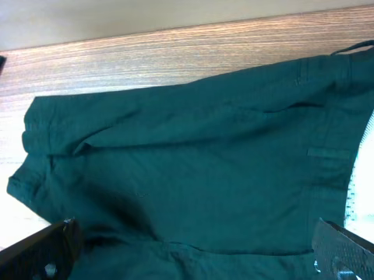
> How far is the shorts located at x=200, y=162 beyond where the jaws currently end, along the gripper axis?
Close to 23.0 cm.
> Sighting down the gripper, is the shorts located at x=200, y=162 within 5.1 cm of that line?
No
